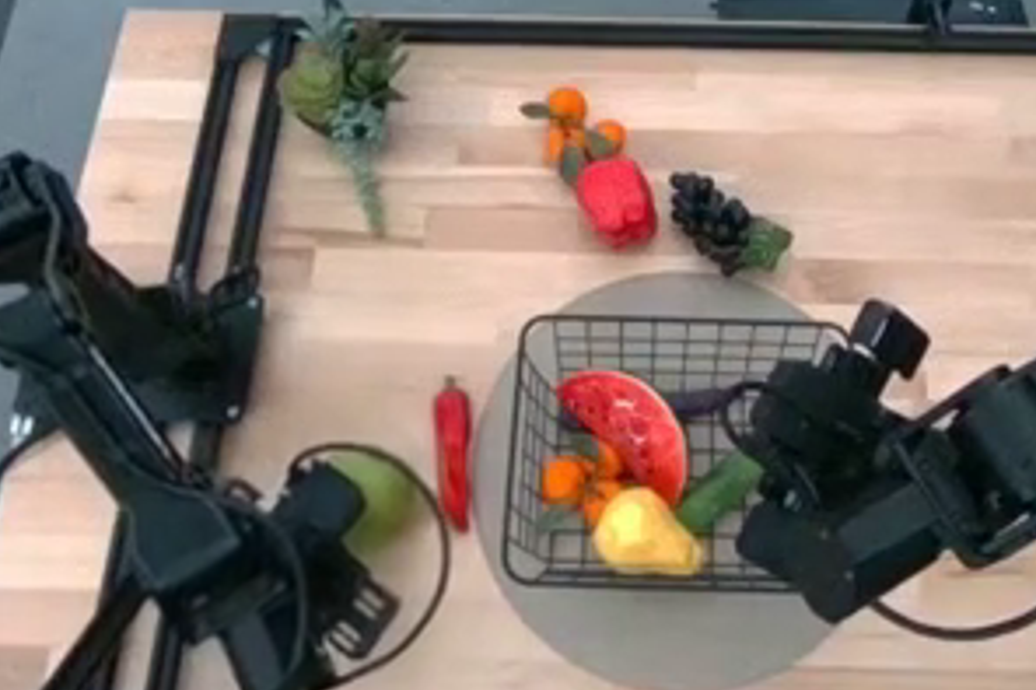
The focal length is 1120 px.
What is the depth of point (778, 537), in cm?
67.7
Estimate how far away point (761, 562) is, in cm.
67.5
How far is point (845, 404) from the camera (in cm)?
66.1
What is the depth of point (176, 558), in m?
0.709
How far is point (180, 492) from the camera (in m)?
0.706
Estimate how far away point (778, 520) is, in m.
0.680
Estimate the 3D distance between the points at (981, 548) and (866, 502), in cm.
6.2
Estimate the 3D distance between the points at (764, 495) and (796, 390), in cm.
9.3
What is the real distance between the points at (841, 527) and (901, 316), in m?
0.183
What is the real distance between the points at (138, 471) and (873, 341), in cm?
46.7
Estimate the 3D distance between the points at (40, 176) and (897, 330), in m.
0.545
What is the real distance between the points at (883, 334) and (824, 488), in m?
0.104
